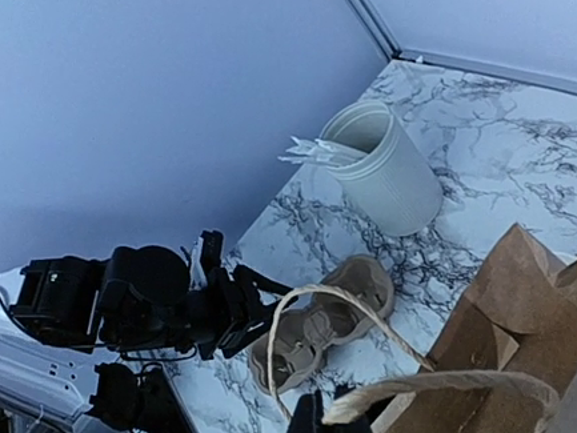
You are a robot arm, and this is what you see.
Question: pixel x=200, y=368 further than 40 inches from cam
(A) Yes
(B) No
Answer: B

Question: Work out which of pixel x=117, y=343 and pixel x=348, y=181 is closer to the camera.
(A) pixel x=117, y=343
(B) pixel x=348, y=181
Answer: A

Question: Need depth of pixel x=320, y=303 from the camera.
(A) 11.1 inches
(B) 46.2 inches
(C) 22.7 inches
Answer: C

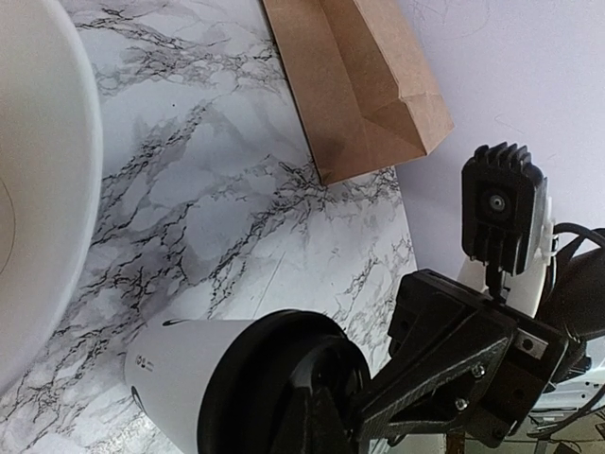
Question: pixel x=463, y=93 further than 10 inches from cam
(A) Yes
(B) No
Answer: A

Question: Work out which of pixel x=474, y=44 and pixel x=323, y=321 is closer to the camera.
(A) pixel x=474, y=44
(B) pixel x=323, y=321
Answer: B

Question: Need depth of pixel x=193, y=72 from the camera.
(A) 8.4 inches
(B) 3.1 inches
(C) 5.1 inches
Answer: A

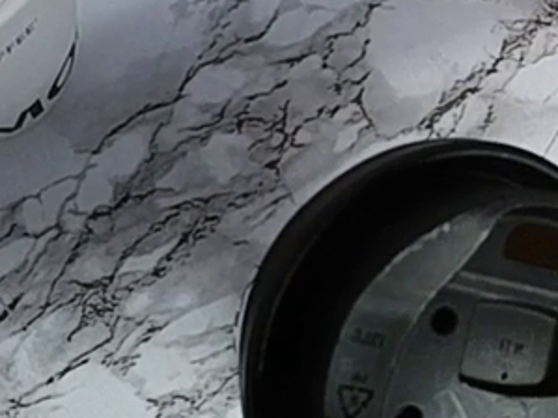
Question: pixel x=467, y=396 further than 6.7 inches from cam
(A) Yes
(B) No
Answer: B

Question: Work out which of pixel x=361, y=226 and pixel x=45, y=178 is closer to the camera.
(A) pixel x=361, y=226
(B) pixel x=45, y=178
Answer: A

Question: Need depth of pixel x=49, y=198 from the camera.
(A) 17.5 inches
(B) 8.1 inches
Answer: B

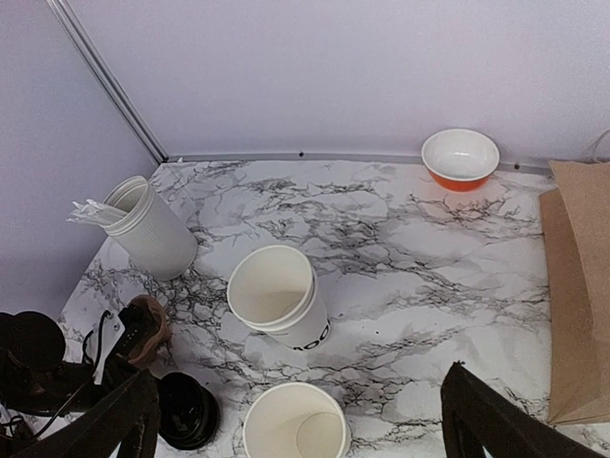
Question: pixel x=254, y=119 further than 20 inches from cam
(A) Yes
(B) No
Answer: A

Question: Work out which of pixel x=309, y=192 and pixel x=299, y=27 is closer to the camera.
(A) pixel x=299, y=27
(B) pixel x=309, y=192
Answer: A

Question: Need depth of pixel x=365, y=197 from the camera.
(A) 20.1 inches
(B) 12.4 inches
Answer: A

